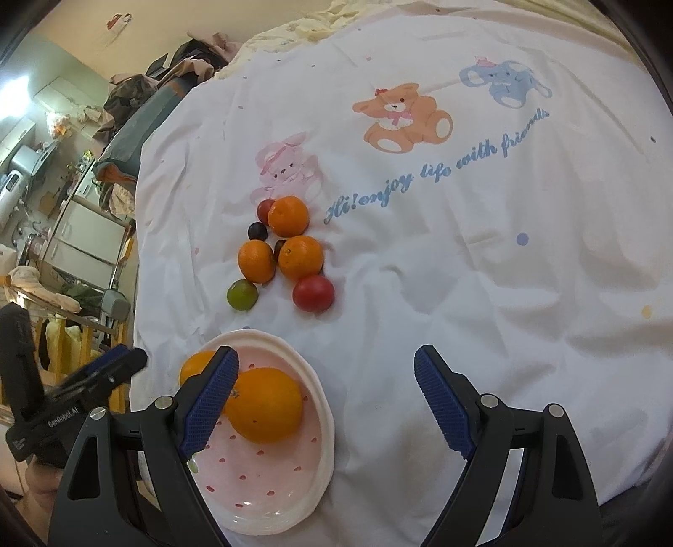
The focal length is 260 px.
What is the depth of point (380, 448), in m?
0.142
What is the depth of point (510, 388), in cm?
12.5
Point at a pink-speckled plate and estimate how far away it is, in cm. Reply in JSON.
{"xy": [255, 489], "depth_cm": 17.4}
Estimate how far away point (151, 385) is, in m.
0.261
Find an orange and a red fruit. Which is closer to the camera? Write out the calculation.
Orange: at (265, 405), depth ≈ 16.6 cm
Red fruit: at (314, 291), depth ≈ 21.6 cm
Depths: 16.6 < 21.6
Closer: orange
